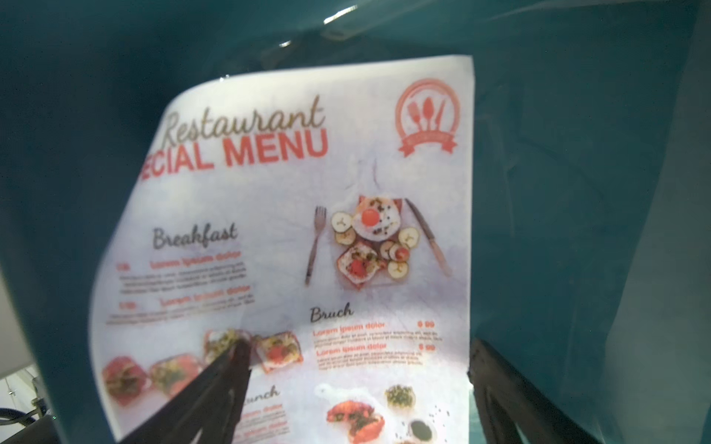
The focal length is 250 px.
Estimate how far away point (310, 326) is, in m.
0.096
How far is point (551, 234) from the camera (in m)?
0.084
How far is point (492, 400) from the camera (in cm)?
8.2
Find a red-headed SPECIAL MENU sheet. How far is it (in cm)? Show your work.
Location: (292, 236)
Edges: (109, 245), (470, 252)
Span in the image = sqrt((470 - 109)^2 + (252 - 245)^2) = 361 px
Real span: about 12.9 cm
Depth = focal length * real span / span in the image = 250 * 12.9 / 361 = 8.9 cm
